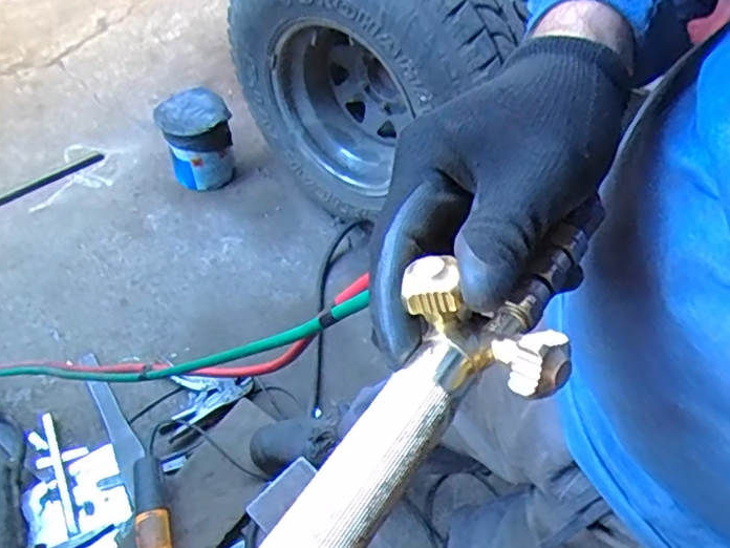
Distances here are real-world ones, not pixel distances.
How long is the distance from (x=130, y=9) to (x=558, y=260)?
7.677 ft

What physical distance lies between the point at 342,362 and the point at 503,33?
2.432ft

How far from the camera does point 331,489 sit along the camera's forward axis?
0.203 meters

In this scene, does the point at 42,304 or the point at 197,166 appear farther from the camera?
the point at 197,166

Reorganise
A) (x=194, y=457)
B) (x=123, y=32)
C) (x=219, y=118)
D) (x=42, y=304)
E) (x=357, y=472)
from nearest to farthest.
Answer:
(x=357, y=472) < (x=194, y=457) < (x=42, y=304) < (x=219, y=118) < (x=123, y=32)

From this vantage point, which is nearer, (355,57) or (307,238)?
(355,57)

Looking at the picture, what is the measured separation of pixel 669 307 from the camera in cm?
30.6

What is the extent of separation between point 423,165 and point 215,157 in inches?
57.14

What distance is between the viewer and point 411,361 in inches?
9.51

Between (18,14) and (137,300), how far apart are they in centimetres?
107.8

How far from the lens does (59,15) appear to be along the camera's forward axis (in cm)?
199.4

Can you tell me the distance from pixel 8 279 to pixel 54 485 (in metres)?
0.508

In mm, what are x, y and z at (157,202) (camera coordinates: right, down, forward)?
(-555, -192, 1605)

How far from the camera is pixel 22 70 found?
1705mm

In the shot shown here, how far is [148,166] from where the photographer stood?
1.676 m

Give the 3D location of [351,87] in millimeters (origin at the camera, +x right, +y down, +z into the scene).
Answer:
(-33, -460, 1510)

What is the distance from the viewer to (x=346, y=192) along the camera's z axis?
1546 mm

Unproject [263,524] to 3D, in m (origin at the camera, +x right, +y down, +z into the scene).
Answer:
(-0.159, 0.393, 0.951)

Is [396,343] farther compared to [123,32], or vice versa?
[123,32]

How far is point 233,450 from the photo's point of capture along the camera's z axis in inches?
48.42

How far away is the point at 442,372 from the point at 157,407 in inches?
46.21

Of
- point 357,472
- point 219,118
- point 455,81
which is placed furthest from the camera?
point 219,118

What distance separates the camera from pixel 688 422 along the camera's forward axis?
32.0 centimetres
